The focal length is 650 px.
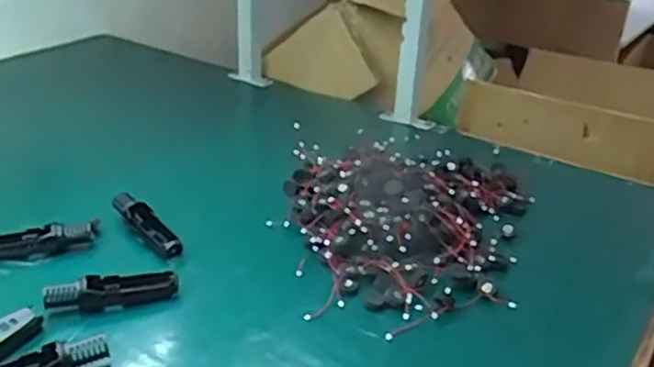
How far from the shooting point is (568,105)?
1002 millimetres

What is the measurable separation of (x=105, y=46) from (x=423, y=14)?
745 millimetres

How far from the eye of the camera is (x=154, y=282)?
63.7 centimetres

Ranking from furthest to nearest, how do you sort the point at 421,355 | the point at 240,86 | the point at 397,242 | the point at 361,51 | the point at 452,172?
the point at 240,86 > the point at 361,51 > the point at 452,172 > the point at 397,242 > the point at 421,355

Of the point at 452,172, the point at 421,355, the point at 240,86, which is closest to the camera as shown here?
the point at 421,355

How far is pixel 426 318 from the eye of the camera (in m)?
0.619

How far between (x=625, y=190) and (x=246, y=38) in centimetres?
68.9

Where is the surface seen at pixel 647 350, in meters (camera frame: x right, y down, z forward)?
(0.288, 0.151, 0.587)

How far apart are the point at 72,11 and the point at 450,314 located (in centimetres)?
109.5

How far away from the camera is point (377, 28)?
107.2 cm

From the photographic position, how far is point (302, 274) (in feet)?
2.231

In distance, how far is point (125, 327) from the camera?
0.600m

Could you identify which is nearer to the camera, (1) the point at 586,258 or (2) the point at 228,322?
(2) the point at 228,322

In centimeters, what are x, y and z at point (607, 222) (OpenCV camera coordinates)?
(46.0, 6.4, 106.8)

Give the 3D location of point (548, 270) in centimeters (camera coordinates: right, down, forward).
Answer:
(40.4, 15.8, 118.6)

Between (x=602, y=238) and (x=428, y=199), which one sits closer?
(x=428, y=199)

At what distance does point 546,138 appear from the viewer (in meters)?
1.083

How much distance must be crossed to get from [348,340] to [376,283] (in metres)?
0.083

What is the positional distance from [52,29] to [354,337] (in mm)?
1071

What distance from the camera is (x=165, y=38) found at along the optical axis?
1.599 m

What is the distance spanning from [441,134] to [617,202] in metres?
0.298

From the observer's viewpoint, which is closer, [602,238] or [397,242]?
[397,242]

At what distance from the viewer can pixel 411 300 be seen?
636 mm
